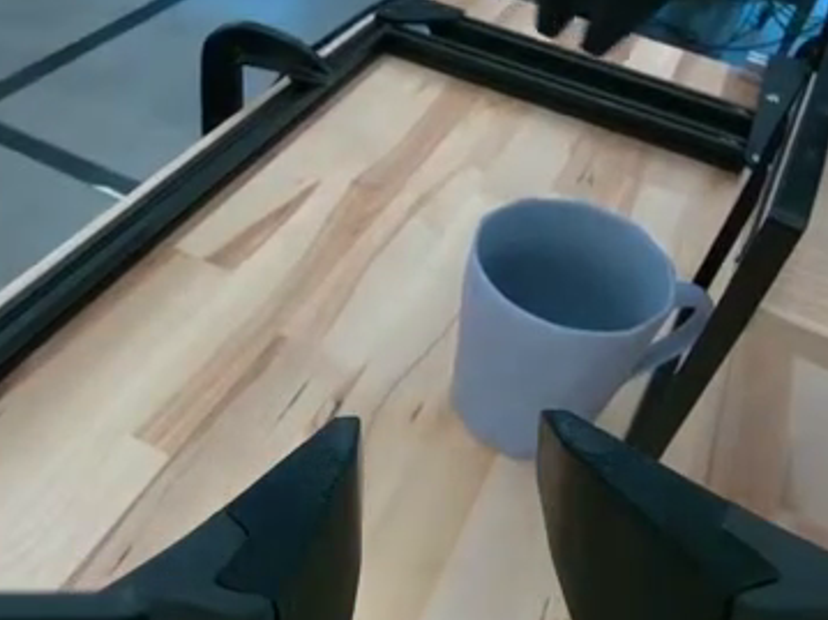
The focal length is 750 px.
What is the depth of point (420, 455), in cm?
35.8
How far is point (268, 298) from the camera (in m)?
0.417
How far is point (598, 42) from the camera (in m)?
0.284
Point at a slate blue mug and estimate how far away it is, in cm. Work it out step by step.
Pixel: (573, 286)
Edge pixels: (453, 381), (650, 236)
Size in pixels = sqrt((650 - 453)^2 + (381 - 236)^2) = 245 px
Real size ≈ 11.1 cm
Depth = focal length * real size / size in pixels = 750 * 11.1 / 245 = 34.0 cm
